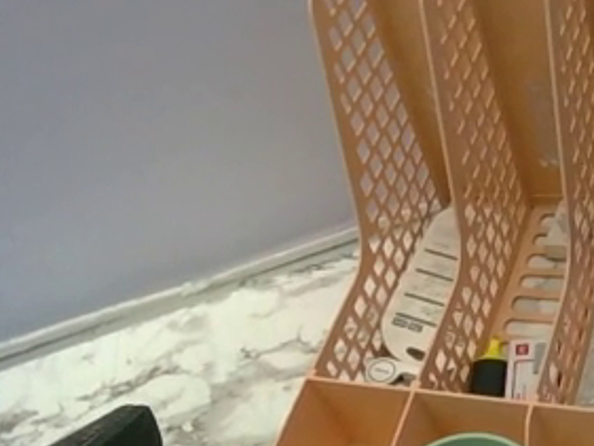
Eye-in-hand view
Report the depth value at the point at (34, 438). Roughly is fine.
=> Roughly 77 centimeters from the viewpoint.
Please tell me whether the point at (263, 271) or the point at (535, 343) is farther from the camera.
=> The point at (263, 271) lies farther out.
How far apart, point to point, are the point at (72, 265) and the point at (138, 309)? Roughly is fine.
=> approx 7 centimeters
From the camera, how far is the point at (72, 265)? Roughly is fine.
=> Maybe 83 centimeters.
Let me know the depth of the point at (138, 309). Roughly is fine.
=> 84 centimeters.
